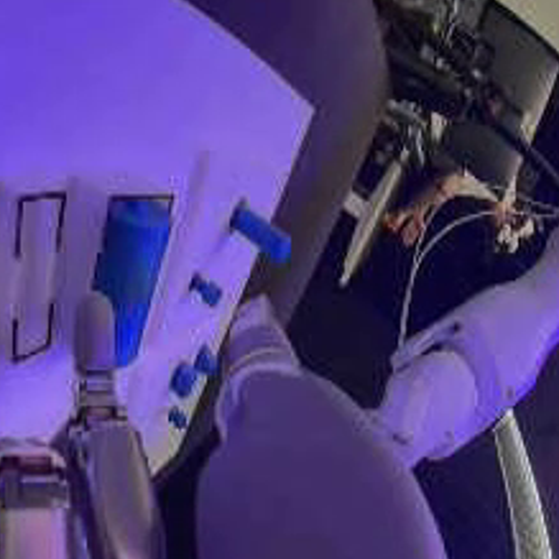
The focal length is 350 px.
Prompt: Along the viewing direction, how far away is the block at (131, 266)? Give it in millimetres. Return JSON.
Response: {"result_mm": 125}

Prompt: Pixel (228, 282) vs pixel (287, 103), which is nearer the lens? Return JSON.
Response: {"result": "pixel (287, 103)"}

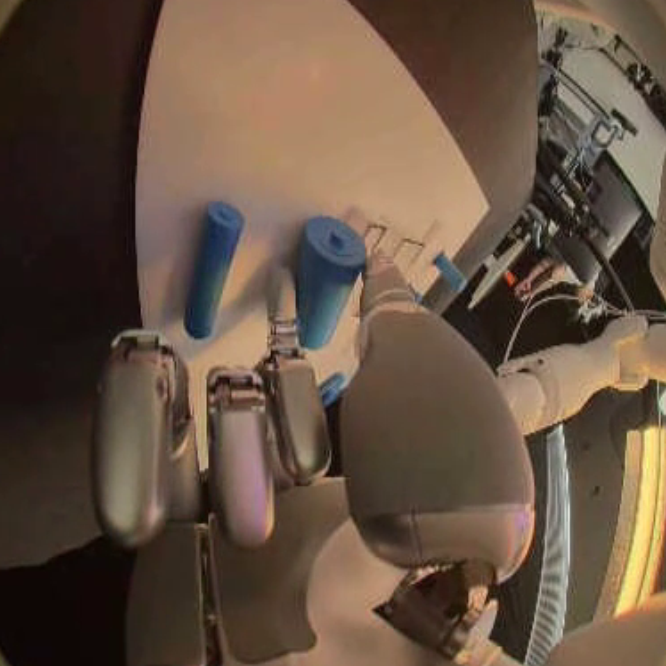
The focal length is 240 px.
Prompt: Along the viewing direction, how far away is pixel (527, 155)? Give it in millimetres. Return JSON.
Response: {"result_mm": 263}

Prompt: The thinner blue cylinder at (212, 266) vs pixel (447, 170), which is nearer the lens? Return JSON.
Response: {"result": "thinner blue cylinder at (212, 266)"}

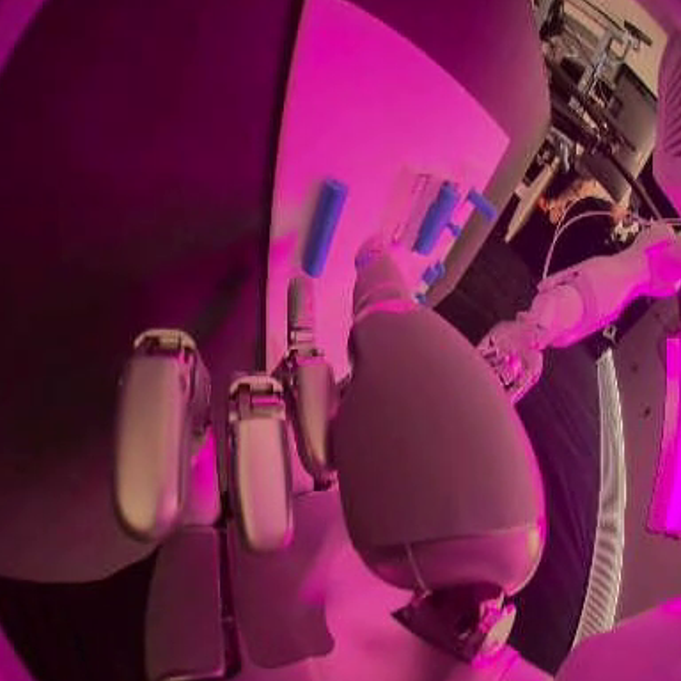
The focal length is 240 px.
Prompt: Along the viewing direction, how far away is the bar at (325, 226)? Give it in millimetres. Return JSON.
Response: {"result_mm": 129}

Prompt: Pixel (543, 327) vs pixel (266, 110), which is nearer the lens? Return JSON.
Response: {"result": "pixel (266, 110)"}

